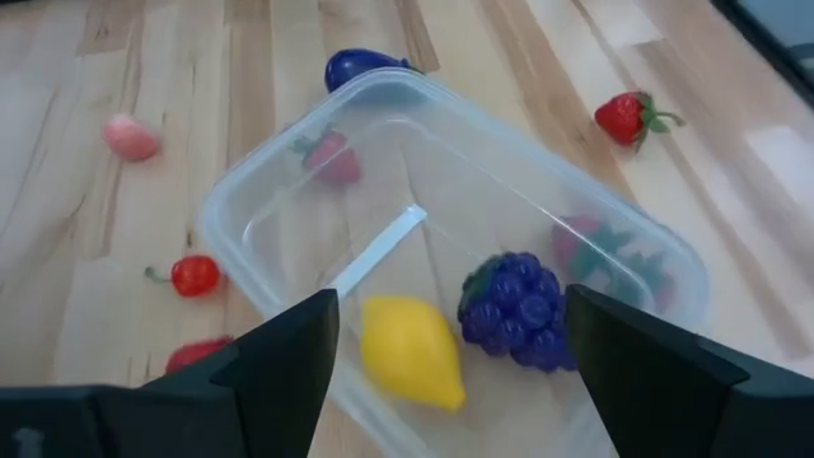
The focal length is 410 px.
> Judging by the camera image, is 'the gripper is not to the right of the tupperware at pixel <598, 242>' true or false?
true
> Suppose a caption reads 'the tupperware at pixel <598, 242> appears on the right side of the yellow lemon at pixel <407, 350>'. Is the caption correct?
yes
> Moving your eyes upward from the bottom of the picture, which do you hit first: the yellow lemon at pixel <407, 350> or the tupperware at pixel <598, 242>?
the yellow lemon
